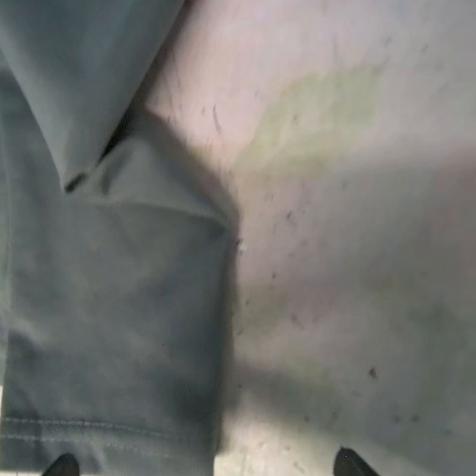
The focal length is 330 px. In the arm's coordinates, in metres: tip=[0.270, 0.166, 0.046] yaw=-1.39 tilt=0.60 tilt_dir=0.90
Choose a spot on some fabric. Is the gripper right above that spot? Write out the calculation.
Fabric: at (39, 223)
Where the gripper would land: (233, 421)
Error right in the picture ≈ -0.077 m
Error up in the picture ≈ 0.071 m
Picture right, in the arm's axes = (cos(yaw), sin(yaw)) = (cos(-1.39), sin(-1.39)) = (0.180, -0.984)
Picture up, in the arm's axes = (-sin(yaw), cos(yaw)) = (0.984, 0.180)
Move = error right × picture right + error up × picture up = -0.077 × (0.180, -0.984) + 0.071 × (0.984, 0.180) = (0.056, 0.089) m
Target = tip + move = (0.270, 0.166) + (0.056, 0.089) = (0.326, 0.255) m
Distance to move = √(0.056² + 0.089²) = 0.105 m
Lined up (within 0.02 m)? 0.105 ≥ 0.02, so no
